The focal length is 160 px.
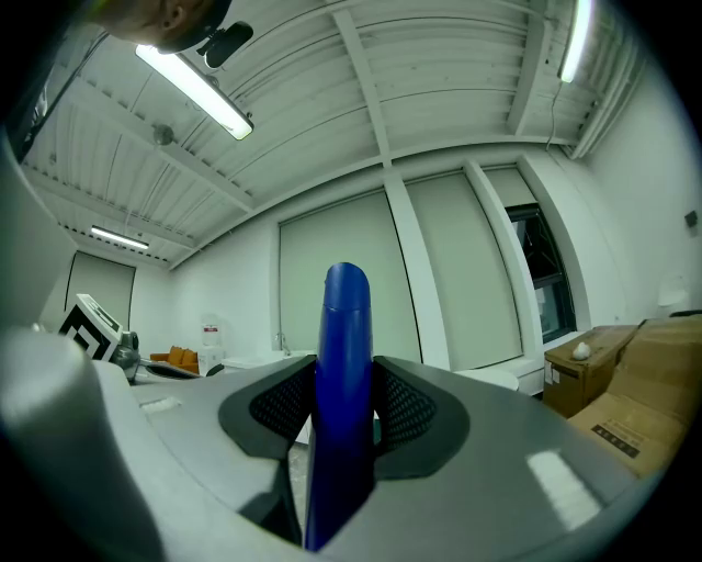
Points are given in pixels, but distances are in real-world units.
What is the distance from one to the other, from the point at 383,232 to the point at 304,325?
1.334 m

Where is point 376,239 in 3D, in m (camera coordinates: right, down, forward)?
(0.289, -0.409, 1.714)

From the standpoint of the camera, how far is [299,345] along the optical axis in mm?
1747

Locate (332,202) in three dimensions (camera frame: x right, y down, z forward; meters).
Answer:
(-0.207, -0.951, 1.965)

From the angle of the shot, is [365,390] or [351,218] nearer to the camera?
[365,390]

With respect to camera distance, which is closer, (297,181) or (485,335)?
(485,335)

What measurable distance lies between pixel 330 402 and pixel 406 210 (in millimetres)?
1728

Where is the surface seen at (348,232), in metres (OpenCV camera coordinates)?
(-0.013, -0.524, 1.836)

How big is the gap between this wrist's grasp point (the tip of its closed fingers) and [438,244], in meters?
1.666

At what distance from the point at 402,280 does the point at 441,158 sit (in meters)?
1.417

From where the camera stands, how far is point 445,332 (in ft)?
4.290

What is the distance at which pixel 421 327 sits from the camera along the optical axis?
1279mm

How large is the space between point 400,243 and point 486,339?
1.177 meters

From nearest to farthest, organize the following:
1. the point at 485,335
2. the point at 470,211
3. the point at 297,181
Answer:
1. the point at 485,335
2. the point at 470,211
3. the point at 297,181

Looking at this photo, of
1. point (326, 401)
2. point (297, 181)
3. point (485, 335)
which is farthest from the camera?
point (297, 181)

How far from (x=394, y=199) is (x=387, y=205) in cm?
16.1

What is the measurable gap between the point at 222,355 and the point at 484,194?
369.5 centimetres

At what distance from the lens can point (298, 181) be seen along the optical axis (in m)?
1.797

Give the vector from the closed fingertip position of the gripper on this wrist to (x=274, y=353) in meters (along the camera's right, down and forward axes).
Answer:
(-0.786, 0.750, 1.483)

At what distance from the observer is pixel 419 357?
1363 millimetres

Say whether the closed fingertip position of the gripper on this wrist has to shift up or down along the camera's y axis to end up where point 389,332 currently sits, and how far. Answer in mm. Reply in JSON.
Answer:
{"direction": "down", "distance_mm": 451}

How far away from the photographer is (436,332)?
123.2 centimetres

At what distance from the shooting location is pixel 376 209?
1786mm

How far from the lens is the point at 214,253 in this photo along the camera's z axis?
247.0 centimetres

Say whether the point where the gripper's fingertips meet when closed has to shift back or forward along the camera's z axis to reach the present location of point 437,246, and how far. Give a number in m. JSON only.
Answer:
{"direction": "forward", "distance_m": 1.371}

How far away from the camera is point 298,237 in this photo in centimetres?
204.7

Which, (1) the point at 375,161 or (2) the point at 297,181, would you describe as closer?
(1) the point at 375,161
